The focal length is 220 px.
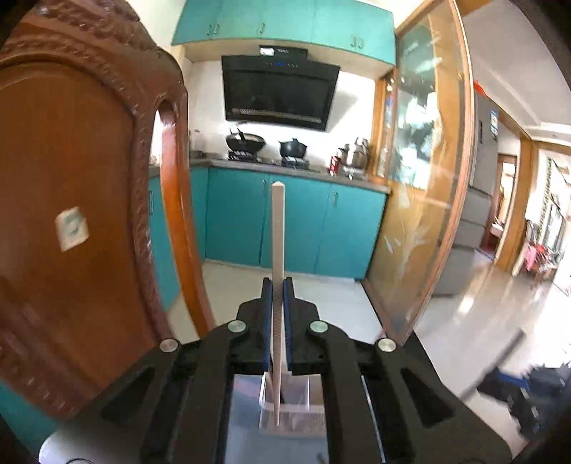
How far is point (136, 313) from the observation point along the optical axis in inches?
6.22

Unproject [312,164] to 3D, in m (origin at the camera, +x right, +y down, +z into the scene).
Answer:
(0.314, -0.578, 1.842)

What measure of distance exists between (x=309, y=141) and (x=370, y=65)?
90.2 cm

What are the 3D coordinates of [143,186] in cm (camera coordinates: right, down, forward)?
(-12.3, -4.2, 17.4)

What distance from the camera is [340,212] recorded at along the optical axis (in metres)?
1.48

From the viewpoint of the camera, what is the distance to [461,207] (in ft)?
2.30

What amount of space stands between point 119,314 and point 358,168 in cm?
191.7

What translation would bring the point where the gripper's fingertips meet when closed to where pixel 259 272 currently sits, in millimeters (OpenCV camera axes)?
(-126, 274, 1462)

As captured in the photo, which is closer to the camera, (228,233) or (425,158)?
(425,158)

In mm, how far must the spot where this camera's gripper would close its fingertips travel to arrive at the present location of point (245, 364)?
70

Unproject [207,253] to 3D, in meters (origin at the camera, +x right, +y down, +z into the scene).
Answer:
(-0.519, 0.167, 1.582)

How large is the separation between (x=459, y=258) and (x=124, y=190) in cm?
207.3

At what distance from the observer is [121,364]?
0.393ft

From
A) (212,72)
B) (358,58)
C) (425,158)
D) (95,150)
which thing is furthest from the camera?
(212,72)

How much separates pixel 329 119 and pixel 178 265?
1.89m

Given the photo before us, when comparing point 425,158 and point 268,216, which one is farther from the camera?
point 268,216

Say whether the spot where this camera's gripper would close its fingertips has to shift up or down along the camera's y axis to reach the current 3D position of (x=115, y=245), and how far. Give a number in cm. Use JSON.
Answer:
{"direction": "up", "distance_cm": 2.3}

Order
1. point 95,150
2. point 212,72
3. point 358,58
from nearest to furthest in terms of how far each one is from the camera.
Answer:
point 95,150 → point 358,58 → point 212,72

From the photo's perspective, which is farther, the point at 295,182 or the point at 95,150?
the point at 295,182

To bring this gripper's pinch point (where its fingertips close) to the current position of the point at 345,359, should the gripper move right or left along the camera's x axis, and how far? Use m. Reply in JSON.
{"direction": "right", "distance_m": 0.022}

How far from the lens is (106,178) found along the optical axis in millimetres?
130

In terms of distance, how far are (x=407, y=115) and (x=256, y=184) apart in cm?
118.4

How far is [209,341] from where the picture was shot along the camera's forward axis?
0.07m

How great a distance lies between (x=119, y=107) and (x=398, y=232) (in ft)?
4.79

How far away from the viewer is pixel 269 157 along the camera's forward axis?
180.5 centimetres

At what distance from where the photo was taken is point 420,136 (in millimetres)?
1032

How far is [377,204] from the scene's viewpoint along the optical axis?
1453mm
